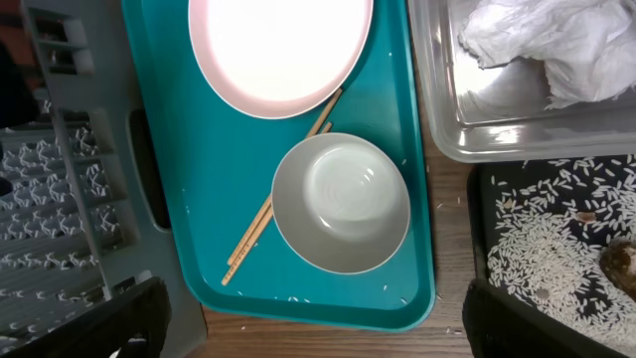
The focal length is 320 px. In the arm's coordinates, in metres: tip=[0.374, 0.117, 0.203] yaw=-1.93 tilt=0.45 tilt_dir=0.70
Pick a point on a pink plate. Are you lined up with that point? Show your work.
Pink plate: pixel (276, 48)
Spot straight below the gripper: (402, 178)
Error right in the picture ≈ -0.129 m
Error up in the picture ≈ 0.110 m
Picture right, in the arm's axes = (cos(yaw), sin(yaw)) = (cos(-1.93), sin(-1.93)) = (-0.352, -0.936)
Picture up, in the arm's axes = (-sin(yaw), cos(yaw)) = (0.936, -0.352)
Move = error right × picture right + error up × picture up = -0.129 × (-0.352, -0.936) + 0.110 × (0.936, -0.352) = (0.148, 0.082) m
Goal = tip + move = (0.374, 0.117) + (0.148, 0.082) = (0.522, 0.199) m
Length of the move = √(0.148² + 0.082²) = 0.169 m
Lined up (within 0.02 m)? 0.169 ≥ 0.02, so no
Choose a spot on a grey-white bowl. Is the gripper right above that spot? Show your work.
Grey-white bowl: pixel (341, 204)
Spot straight below the gripper: (402, 178)
Error right in the picture ≈ -0.060 m
Error up in the picture ≈ -0.036 m
Picture right, in the arm's axes = (cos(yaw), sin(yaw)) = (cos(-1.93), sin(-1.93)) = (-0.352, -0.936)
Picture up, in the arm's axes = (-sin(yaw), cos(yaw)) = (0.936, -0.352)
Move = error right × picture right + error up × picture up = -0.060 × (-0.352, -0.936) + (-0.036) × (0.936, -0.352) = (-0.013, 0.069) m
Goal = tip + move = (0.374, 0.117) + (-0.013, 0.069) = (0.361, 0.186) m
Length of the move = √((-0.013)² + 0.069²) = 0.070 m
Lined up (within 0.02 m)? 0.070 ≥ 0.02, so no
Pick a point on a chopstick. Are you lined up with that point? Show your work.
Chopstick: pixel (316, 125)
Spot straight below the gripper: (402, 178)
Error right in the picture ≈ -0.086 m
Error up in the picture ≈ 0.037 m
Picture right, in the arm's axes = (cos(yaw), sin(yaw)) = (cos(-1.93), sin(-1.93)) = (-0.352, -0.936)
Picture up, in the arm's axes = (-sin(yaw), cos(yaw)) = (0.936, -0.352)
Move = error right × picture right + error up × picture up = -0.086 × (-0.352, -0.936) + 0.037 × (0.936, -0.352) = (0.065, 0.067) m
Goal = tip + move = (0.374, 0.117) + (0.065, 0.067) = (0.439, 0.184) m
Length of the move = √(0.065² + 0.067²) = 0.093 m
Lined up (within 0.02 m)? 0.093 ≥ 0.02, so no
